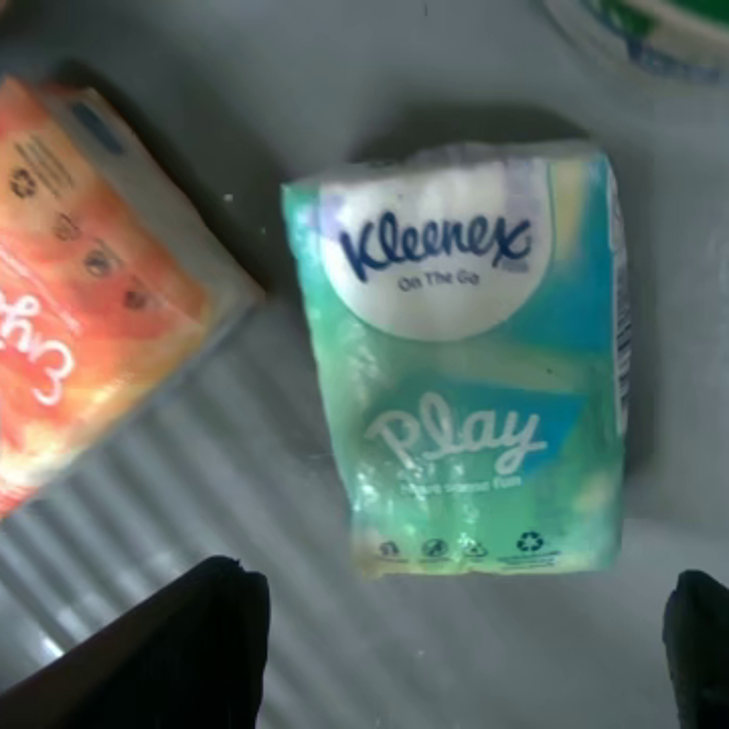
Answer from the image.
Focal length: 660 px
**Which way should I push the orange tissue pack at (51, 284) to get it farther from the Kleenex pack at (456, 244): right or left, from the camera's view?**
Left.

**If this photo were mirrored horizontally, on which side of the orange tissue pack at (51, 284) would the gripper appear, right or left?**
Left.

